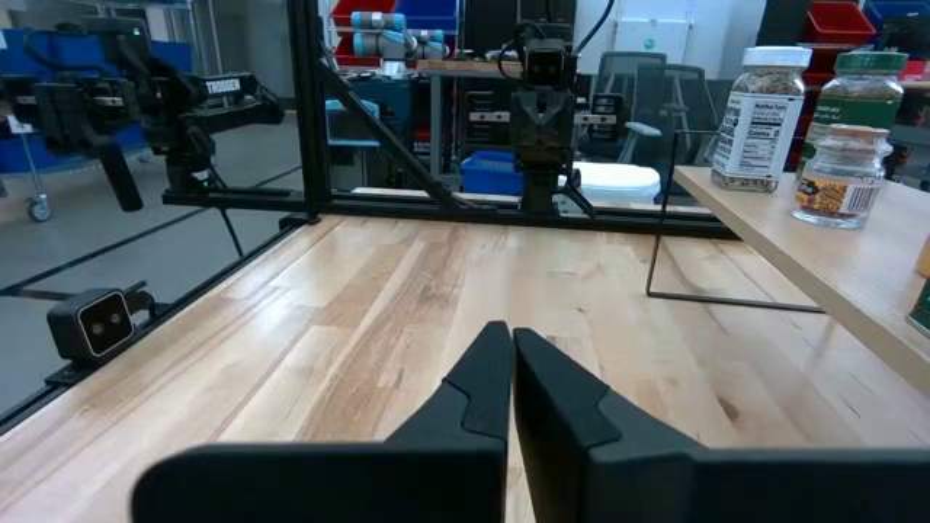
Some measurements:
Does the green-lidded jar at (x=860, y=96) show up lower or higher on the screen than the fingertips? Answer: Higher.
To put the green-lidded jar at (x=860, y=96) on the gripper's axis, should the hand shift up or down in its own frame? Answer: Up.
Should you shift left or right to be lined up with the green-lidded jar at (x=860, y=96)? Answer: Right.
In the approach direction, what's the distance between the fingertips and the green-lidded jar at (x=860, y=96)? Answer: About 30.5 cm.
